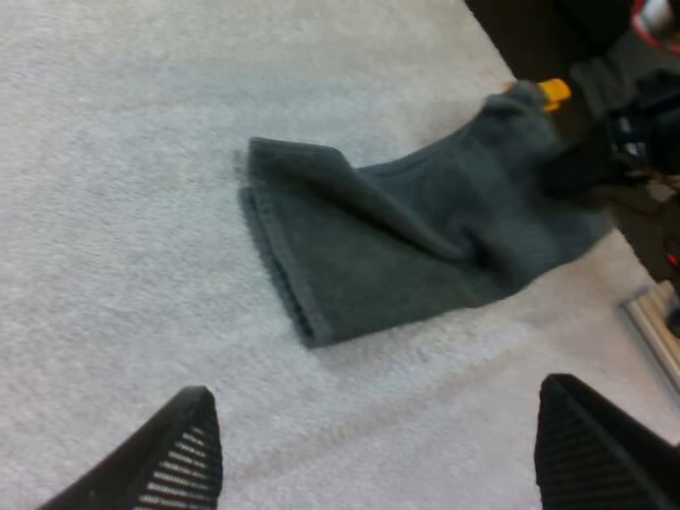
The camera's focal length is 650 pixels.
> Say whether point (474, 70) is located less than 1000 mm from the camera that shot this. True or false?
True
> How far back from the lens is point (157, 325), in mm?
360
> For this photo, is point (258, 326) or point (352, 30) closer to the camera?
point (258, 326)
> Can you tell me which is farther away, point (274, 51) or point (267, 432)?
point (274, 51)
